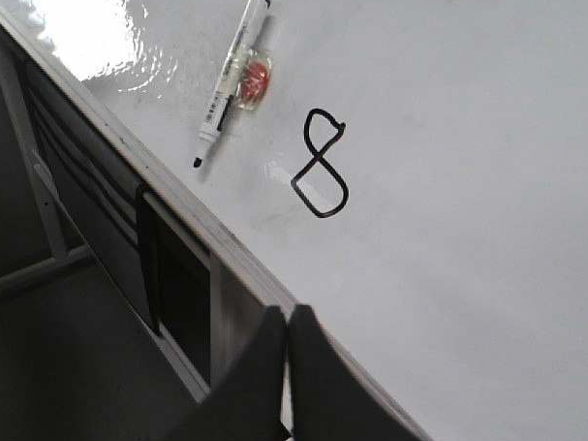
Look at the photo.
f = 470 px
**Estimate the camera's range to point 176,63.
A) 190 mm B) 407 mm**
B

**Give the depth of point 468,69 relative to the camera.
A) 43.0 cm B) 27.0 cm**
B

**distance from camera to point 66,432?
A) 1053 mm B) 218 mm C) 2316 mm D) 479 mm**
A

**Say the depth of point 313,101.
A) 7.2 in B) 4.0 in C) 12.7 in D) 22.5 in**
C

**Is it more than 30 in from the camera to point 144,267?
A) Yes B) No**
B

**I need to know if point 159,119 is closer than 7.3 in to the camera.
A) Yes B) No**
B

